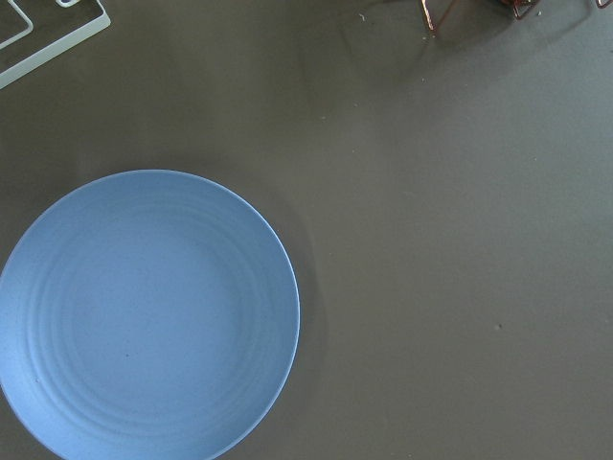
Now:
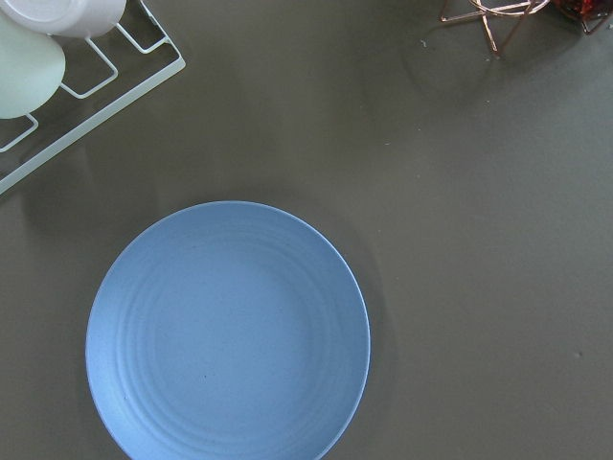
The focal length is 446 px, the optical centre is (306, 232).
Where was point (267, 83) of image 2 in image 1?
[200, 48]
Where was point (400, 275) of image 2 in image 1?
[333, 250]
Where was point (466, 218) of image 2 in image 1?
[399, 194]
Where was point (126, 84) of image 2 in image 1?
[43, 40]
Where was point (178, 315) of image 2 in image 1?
[98, 291]
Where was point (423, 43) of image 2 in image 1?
[362, 17]
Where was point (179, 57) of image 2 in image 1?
[103, 13]
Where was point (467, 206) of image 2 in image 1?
[400, 183]
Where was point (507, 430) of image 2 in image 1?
[432, 401]
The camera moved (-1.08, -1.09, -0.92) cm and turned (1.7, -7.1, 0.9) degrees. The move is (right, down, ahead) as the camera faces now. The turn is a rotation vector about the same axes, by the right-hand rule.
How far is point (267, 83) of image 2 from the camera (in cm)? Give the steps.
Same point in image 1: (200, 48)
Lens distortion: small
Without the rotation = (200, 48) rotated by (-1.7, 7.1, -0.9) degrees = (255, 68)
Disparity in y = 68 − 83 = -15 px
Pixels from centre = 68 − 232 = -164 px
Depth = (focal length × move down − pixels from centre × move ahead) ÷ disparity = (446 × (-1.09) − (-164) × (-0.92)) ÷ (-15) = (-486.14 − 150.88) ÷ (-15) = -637.02 ÷ (-15) = 42.5 cm
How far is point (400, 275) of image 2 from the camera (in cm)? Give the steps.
Same point in image 1: (333, 250)
Lens distortion: small
Without the rotation = (333, 250) rotated by (-1.7, 7.1, -0.9) degrees = (390, 263)
Disparity in y = 263 − 275 = -12 px
Pixels from centre = 263 − 232 = 31 px
Depth = (focal length × move down − pixels from centre × move ahead) ÷ disparity = (446 × (-1.09) − 31 × (-0.92)) ÷ (-12) = (-486.14 − (-28.52)) ÷ (-12) = -457.62 ÷ (-12) = 38.1 cm
